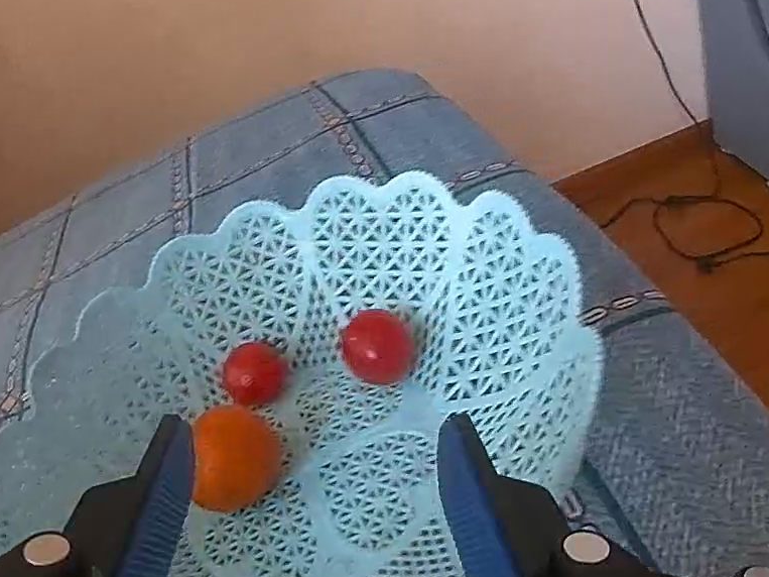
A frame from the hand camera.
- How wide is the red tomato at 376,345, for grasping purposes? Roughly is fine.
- 3 cm
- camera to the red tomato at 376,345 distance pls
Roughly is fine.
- 23 cm
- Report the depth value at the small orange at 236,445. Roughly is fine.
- 20 cm
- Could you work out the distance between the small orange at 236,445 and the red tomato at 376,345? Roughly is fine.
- 6 cm
